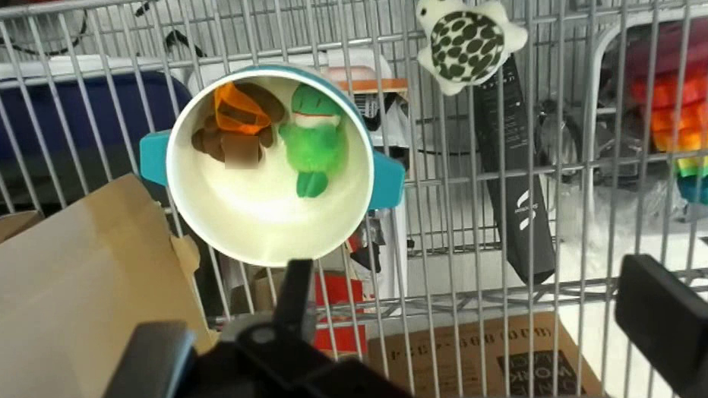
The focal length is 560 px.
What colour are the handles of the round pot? The handles are teal blue.
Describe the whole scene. A wire rack is seen from above, holding a round pot with two soft-looking toys inside and a spotted turtle toy near the top edge. Cardboard, a long black box and other items can be seen beside or beneath the wires. Dark gripper parts show along the bottom and right side.
What's farther from the viewpoint: the white pot at pixel (269, 210) or the spotted turtle toy at pixel (465, 44)? The white pot is the more distant one.
Is the small green lumpy toy at pixel (311, 144) nearer than 20 cm to the camera or not? (yes/no) no
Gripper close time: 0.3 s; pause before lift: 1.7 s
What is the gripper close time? 0.3 s
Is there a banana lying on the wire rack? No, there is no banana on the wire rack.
does the camera sit more than 9 cm from the point at (308, 307)
(yes/no) yes
For this image, determine the depth of the point at (276, 40). Approximately 101.0 cm.
